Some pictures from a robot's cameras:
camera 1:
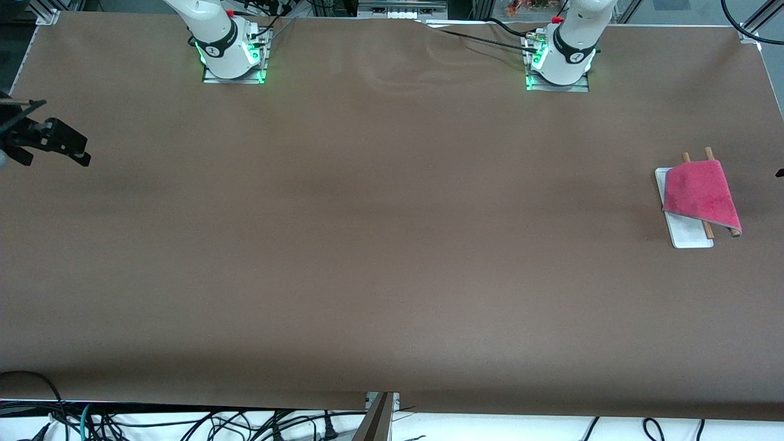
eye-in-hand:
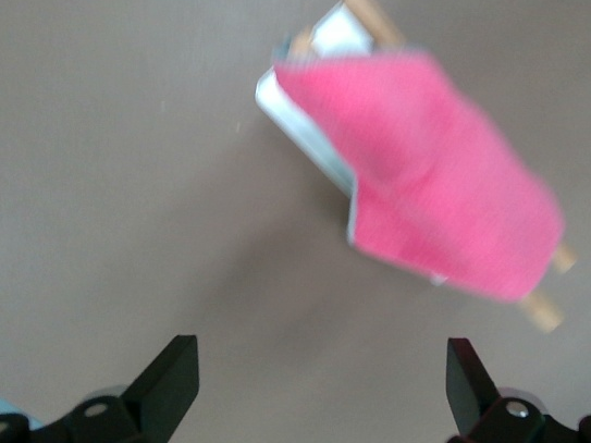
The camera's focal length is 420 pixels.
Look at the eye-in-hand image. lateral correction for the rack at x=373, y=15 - 22 millimetres to the right
